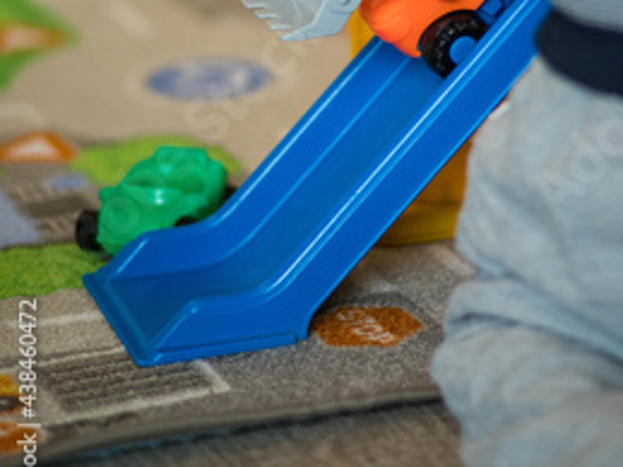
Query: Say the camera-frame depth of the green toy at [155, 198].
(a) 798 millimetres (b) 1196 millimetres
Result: b
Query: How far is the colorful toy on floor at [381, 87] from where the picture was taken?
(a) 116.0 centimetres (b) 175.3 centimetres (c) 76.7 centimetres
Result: a
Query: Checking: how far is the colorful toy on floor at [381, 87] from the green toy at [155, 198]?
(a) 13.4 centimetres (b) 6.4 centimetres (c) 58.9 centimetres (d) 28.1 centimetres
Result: a
